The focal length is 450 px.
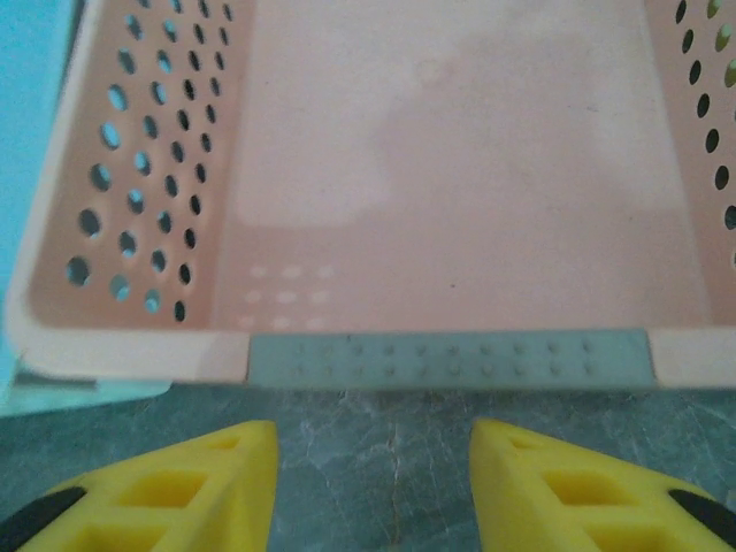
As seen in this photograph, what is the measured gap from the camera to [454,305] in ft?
0.57

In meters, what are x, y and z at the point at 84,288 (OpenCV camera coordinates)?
(-0.078, 0.004, 0.121)

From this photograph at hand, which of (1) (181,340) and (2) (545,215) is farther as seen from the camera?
(2) (545,215)

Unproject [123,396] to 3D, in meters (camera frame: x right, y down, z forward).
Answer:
(-0.095, 0.047, 0.171)

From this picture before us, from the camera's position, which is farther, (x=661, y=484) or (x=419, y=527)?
(x=419, y=527)

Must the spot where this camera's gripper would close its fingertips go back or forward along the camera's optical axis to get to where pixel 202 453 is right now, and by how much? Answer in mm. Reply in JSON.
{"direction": "back", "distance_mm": 19}

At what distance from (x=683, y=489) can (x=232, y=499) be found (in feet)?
0.21

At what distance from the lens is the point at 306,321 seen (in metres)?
0.18

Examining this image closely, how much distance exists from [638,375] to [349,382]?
0.06 m

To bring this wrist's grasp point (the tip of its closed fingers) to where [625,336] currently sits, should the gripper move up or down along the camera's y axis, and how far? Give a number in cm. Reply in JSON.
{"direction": "up", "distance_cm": 2.3}

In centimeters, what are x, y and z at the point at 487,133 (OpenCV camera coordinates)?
(5.0, -6.0, 19.5)

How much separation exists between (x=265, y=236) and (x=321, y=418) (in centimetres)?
8.1

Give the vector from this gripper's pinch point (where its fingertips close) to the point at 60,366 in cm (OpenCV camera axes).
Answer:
(-7.3, -1.3, 1.0)

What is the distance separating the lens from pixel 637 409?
0.15 meters

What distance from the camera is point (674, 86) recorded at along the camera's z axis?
0.607 feet

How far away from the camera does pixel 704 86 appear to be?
6.61 inches

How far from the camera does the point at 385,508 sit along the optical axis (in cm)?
15.8

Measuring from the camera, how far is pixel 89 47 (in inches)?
5.22

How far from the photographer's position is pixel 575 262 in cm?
17.1

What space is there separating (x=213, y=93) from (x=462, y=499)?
18.9 cm

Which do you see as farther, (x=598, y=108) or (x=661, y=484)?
(x=598, y=108)

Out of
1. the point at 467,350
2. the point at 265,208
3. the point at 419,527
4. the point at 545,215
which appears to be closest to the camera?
the point at 467,350

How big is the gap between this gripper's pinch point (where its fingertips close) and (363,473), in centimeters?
7.9

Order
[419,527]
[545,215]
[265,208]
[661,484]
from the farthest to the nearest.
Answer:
[265,208] > [545,215] > [419,527] > [661,484]

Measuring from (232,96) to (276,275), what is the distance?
0.09m

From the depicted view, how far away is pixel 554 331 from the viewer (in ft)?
0.28

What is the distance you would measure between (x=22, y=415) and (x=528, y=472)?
217 mm
